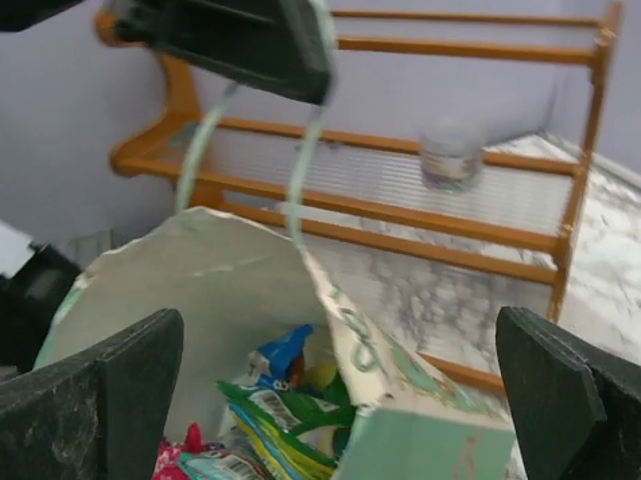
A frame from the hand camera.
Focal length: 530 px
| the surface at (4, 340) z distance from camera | 469mm |
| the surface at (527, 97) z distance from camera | 887mm |
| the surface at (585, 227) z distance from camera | 667mm |
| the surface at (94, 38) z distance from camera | 661mm |
